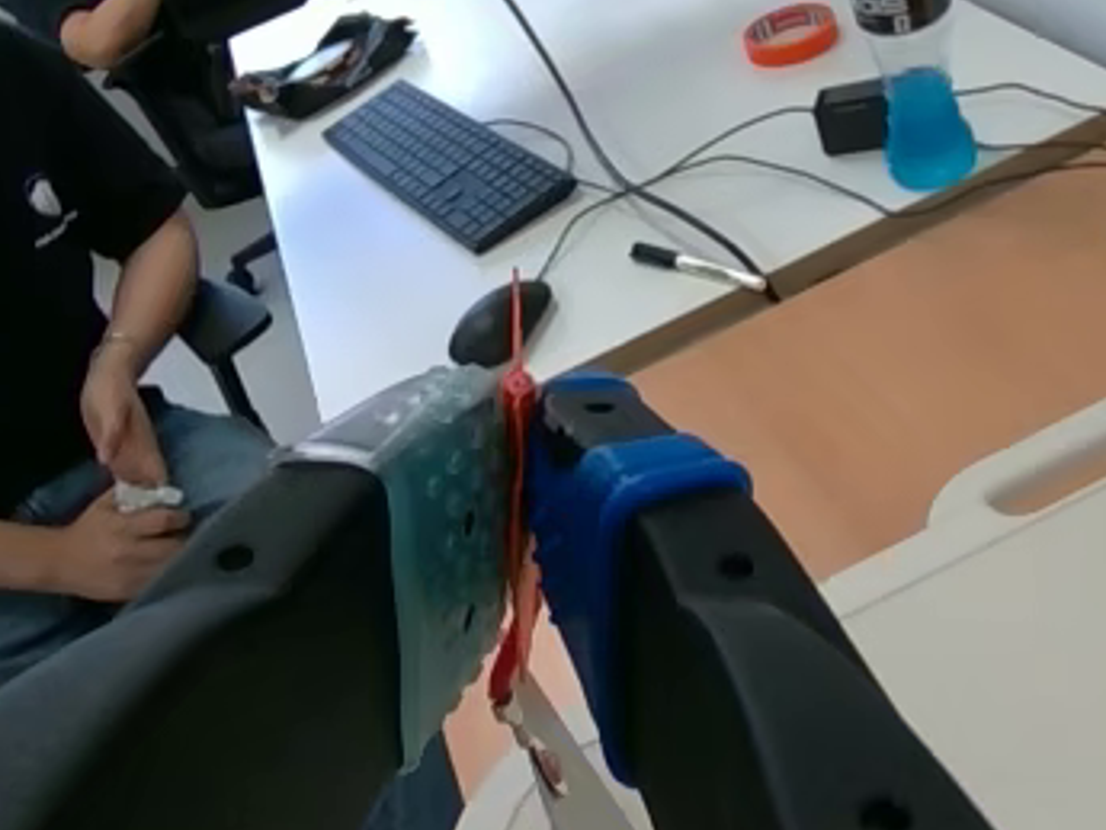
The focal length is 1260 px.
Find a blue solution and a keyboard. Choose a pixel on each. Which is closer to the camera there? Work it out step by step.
Blue solution: pixel (928, 126), depth ≈ 95.1 cm
Keyboard: pixel (472, 181), depth ≈ 118.0 cm
Compare the depths: 95.1 < 118.0
Closer to the camera: blue solution
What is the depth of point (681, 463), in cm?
10.5
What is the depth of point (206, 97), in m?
2.38
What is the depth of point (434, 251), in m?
1.13
